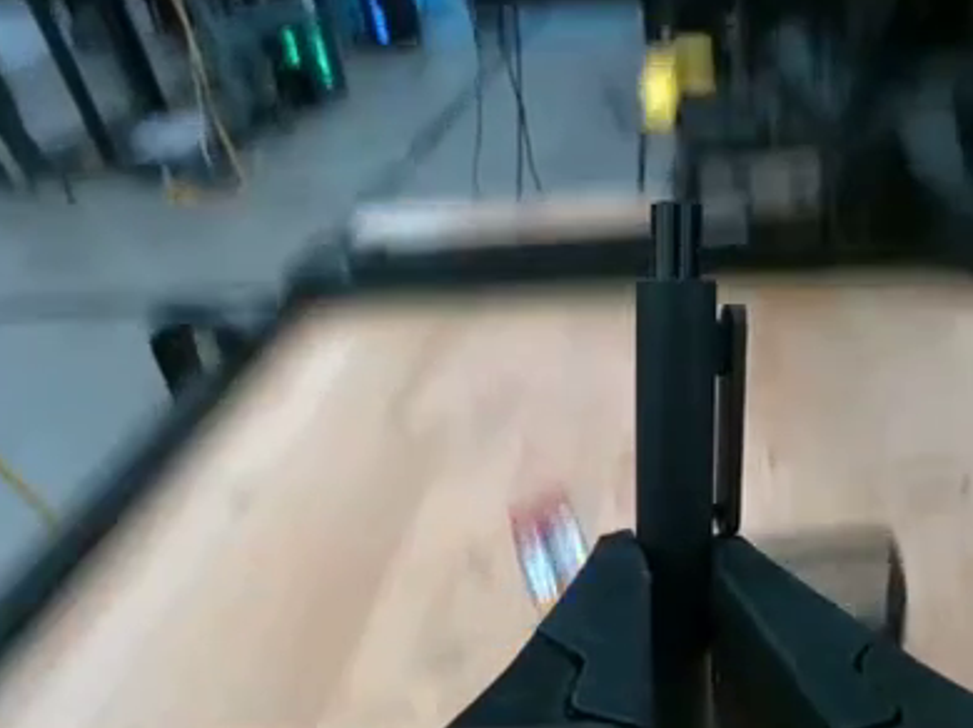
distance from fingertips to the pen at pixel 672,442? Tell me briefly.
From the end effector fingertips to the pen at pixel 672,442 it is 1.9 cm.
